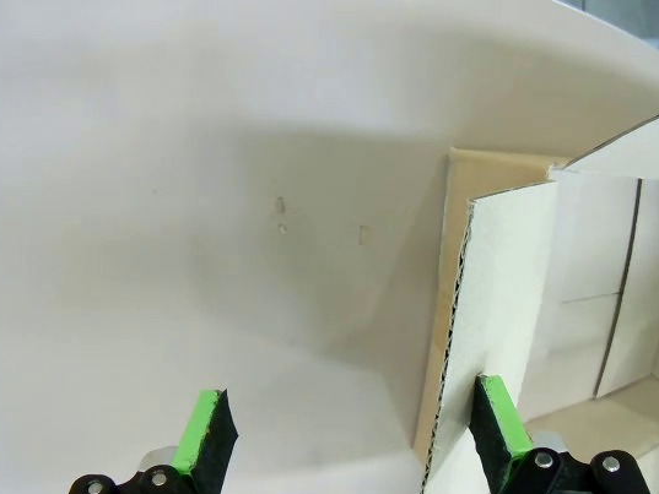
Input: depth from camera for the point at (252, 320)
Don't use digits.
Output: Twenty-seven centimetres.
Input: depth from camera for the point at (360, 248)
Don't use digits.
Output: Twenty-eight centimetres.
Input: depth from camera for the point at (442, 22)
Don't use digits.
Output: Twenty-six centimetres.
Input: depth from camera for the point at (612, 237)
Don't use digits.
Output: Thirty-two centimetres.
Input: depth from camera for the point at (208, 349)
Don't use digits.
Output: Twenty-seven centimetres.
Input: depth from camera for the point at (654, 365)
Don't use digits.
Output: Thirty-nine centimetres.
